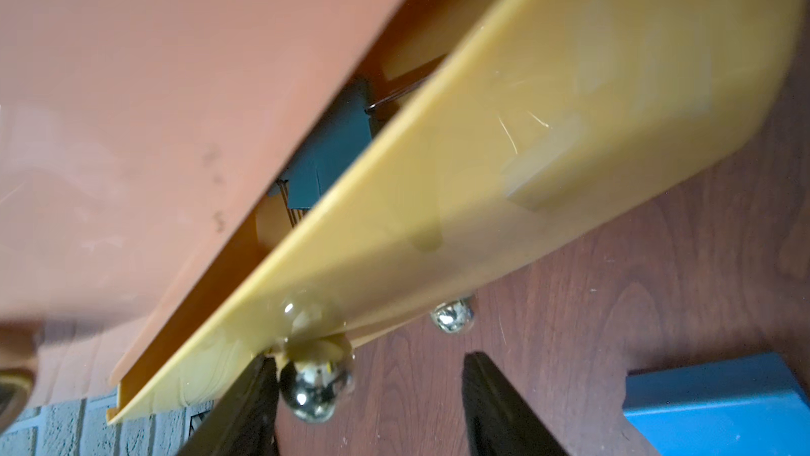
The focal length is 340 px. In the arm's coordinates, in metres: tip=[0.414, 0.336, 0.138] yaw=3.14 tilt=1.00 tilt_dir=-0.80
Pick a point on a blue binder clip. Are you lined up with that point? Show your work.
Blue binder clip: pixel (728, 416)
Where the gripper would land if lowered vertically: (375, 375)
Offset right in the image: about 0.063 m
Offset up in the image: about -0.019 m
Image right, in the arm's axes = (cos(yaw), sin(yaw)) = (cos(3.14), sin(3.14)) = (-1.000, 0.002)
Image up, in the arm's axes = (-sin(yaw), cos(yaw)) = (-0.002, -1.000)
Move = offset right * image right + offset up * image up = 0.063 * (-1.000, 0.002) + (-0.019) * (-0.002, -1.000) = (-0.063, 0.019) m
New position = tip + move = (0.414, 0.336) + (-0.063, 0.019) = (0.351, 0.355) m
Distance to move = sqrt((-0.063)^2 + 0.019^2) = 0.066 m
Lined up (within 0.02 m)? 0.066 >= 0.02, so no
